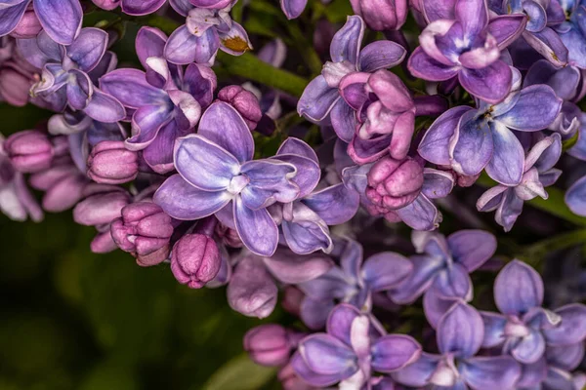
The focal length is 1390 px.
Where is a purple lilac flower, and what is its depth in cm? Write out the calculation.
Location: (160, 99)
Edges: (154, 29), (164, 172)
Apparent size = √((164 - 154)² + (172 - 29)²) = 143 px
True size ≈ 1.9 cm
Depth = focal length · true size / apparent size = 1390 · 1.9 / 143 = 18.5 cm
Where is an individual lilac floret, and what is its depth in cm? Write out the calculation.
Location: (229, 179)
Edges: (180, 138), (277, 228)
Apparent size = √((277 - 180)² + (228 - 138)²) = 132 px
True size ≈ 1.7 cm
Depth = focal length · true size / apparent size = 1390 · 1.7 / 132 = 17.9 cm
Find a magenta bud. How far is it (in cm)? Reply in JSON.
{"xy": [144, 232], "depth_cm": 17.8}
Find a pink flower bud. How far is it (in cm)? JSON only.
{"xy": [195, 260], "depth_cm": 17.7}
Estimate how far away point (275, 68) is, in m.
0.200
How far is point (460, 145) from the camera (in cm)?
17.1
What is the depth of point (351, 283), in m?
0.202
